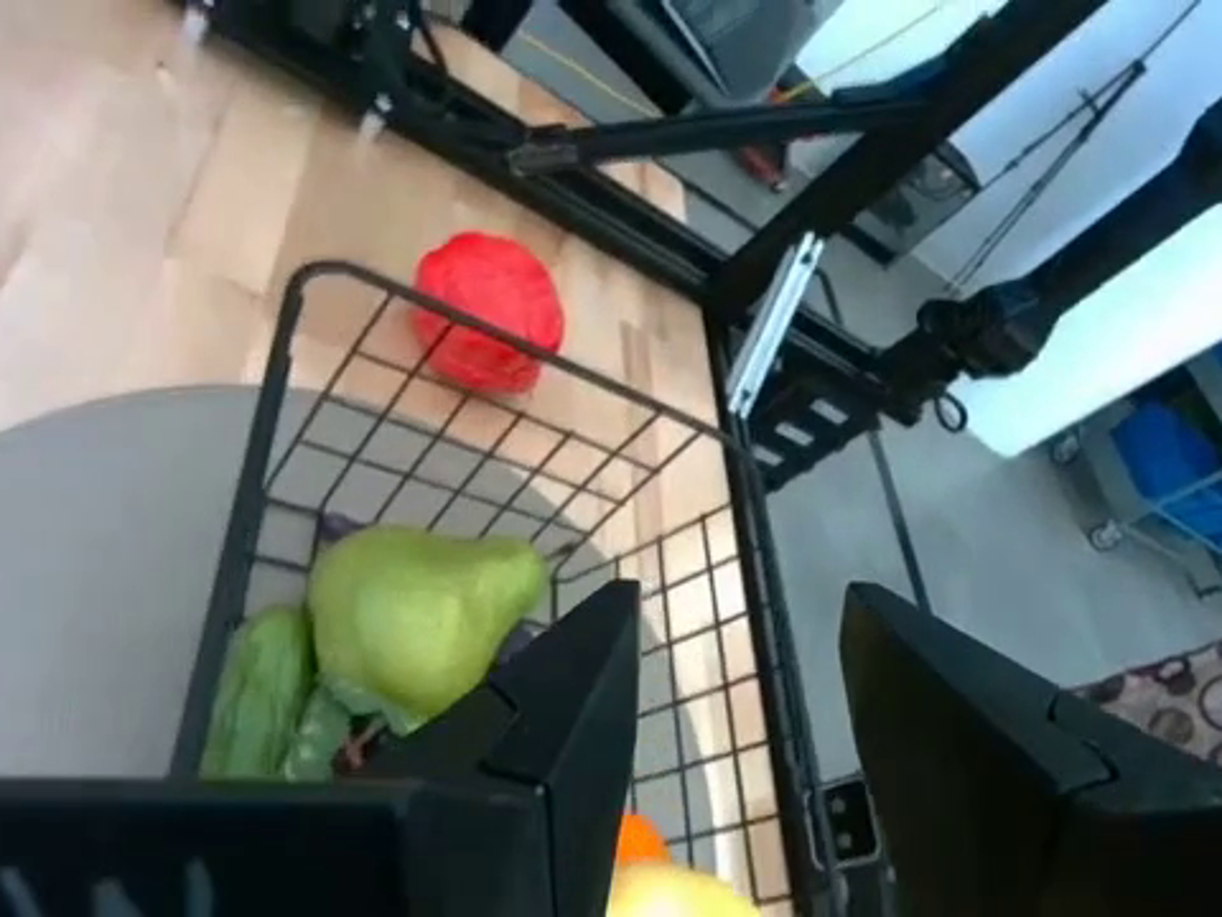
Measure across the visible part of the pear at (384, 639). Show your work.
Actual span ≈ 7.2 cm
Endpoints: (344, 696), (456, 538)
Apparent span = √((456 − 344)² + (696 − 538)²) = 194 px
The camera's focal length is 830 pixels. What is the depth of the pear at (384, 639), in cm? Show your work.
Distance = focal length × actual span ÷ apparent span = 830 × 7.2 ÷ 194 = 30.8 cm
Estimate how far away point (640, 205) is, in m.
0.671
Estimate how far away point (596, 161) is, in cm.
60.5
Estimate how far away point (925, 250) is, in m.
4.091
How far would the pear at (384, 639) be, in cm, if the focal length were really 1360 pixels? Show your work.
Distance = focal length × actual span ÷ apparent span = 1360 × 7.2 ÷ 194 = 50.5 cm
